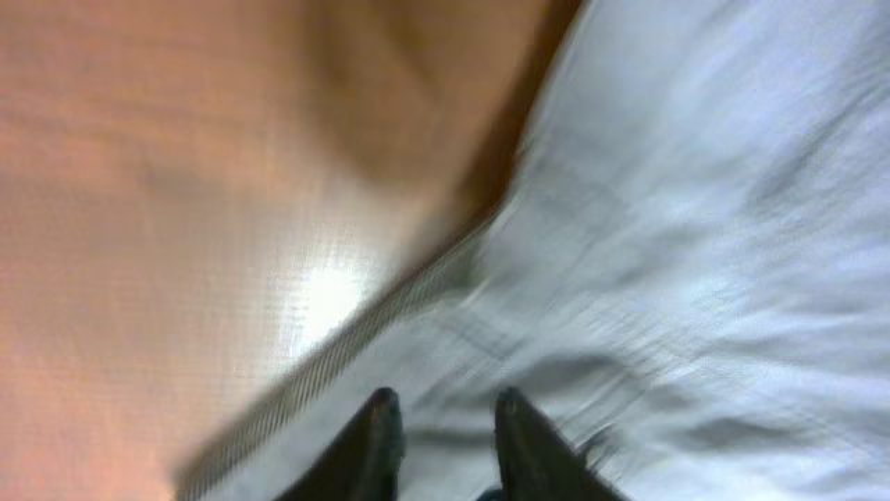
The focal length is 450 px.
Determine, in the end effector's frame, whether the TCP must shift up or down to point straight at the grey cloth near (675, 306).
down
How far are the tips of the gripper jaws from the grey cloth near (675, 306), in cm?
14.4
